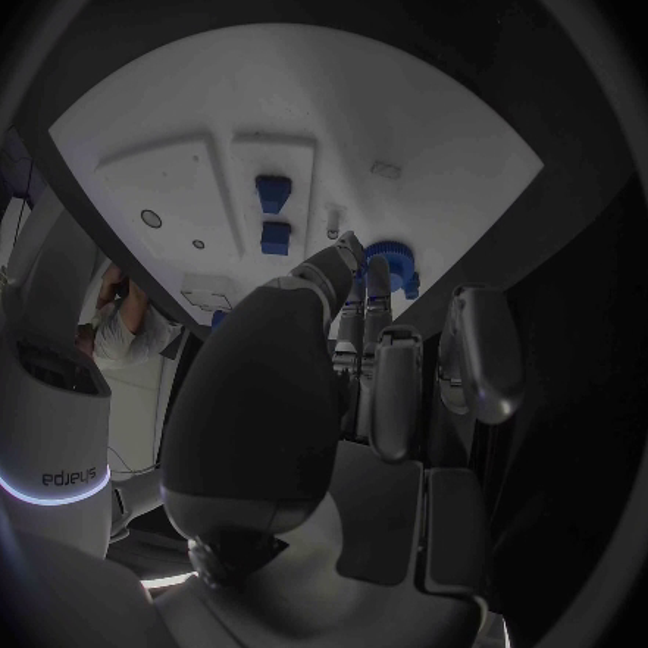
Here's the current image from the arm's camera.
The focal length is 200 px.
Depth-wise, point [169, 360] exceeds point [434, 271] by 101 cm.
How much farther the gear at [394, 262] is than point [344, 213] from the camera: 3 cm.
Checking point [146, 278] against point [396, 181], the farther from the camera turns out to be point [146, 278].
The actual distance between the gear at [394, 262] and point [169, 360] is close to 163 cm.
